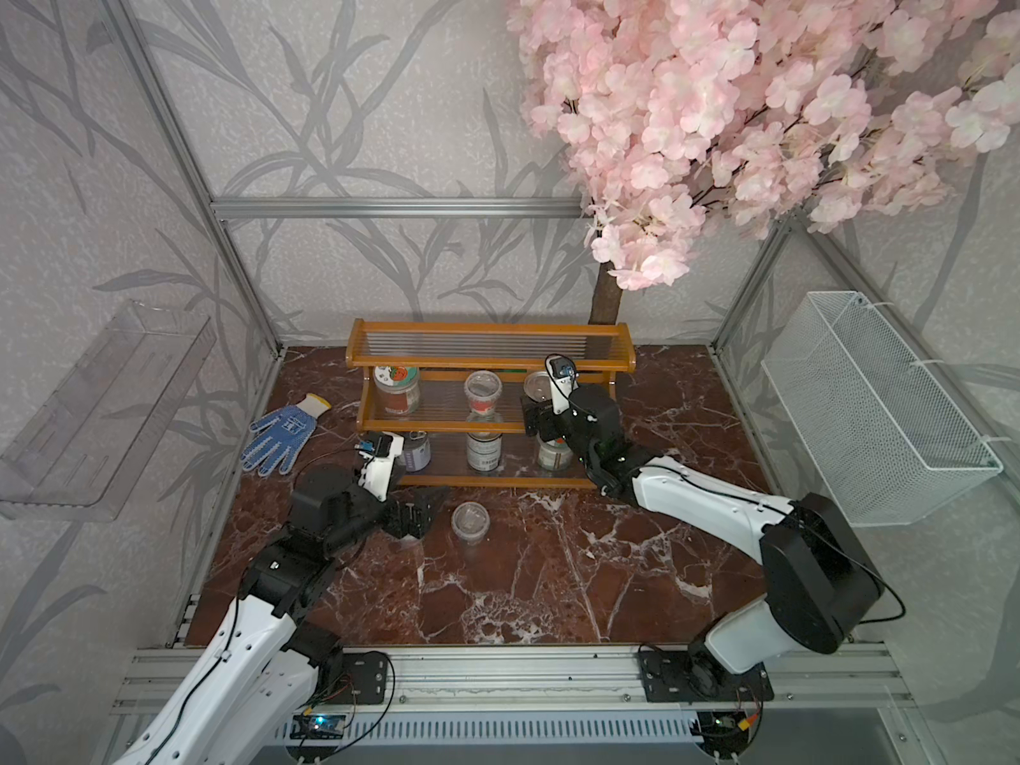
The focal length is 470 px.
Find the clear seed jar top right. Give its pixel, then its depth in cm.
(471, 521), 86.5 cm
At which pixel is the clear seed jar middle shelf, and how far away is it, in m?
(482, 387), 0.868 m
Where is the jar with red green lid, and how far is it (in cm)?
(398, 386), 84.3 cm
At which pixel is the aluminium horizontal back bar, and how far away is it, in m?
(229, 208), 0.950 m
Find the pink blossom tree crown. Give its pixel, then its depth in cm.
(653, 157), 51.6 cm
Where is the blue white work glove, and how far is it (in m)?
(281, 434), 1.055 m
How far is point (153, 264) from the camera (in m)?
0.83
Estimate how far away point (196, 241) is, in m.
0.95
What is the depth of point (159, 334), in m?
0.83
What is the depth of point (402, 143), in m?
0.89
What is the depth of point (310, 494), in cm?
54.3
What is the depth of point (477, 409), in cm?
88.5
